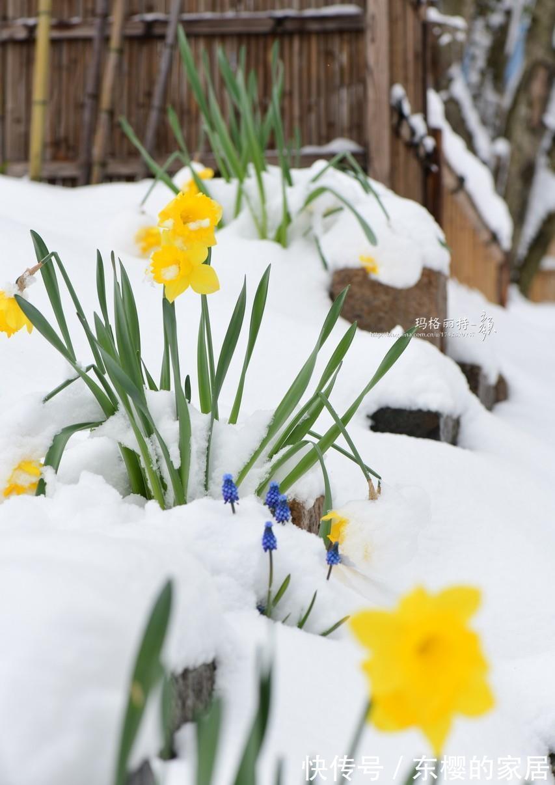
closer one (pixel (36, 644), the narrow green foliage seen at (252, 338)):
pixel (36, 644)
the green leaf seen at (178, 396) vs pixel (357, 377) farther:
pixel (357, 377)
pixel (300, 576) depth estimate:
120.1 cm
